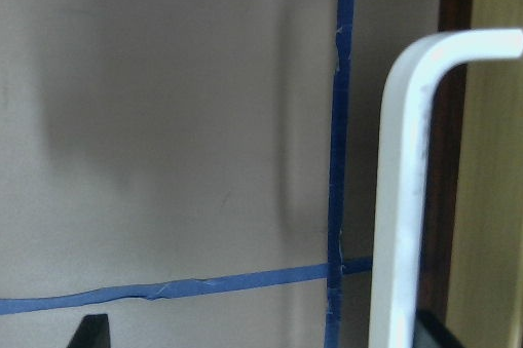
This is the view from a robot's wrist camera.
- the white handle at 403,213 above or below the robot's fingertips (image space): above
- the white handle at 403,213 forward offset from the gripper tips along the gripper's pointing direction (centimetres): 0.8
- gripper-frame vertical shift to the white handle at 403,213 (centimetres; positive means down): -3.6
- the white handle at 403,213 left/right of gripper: right
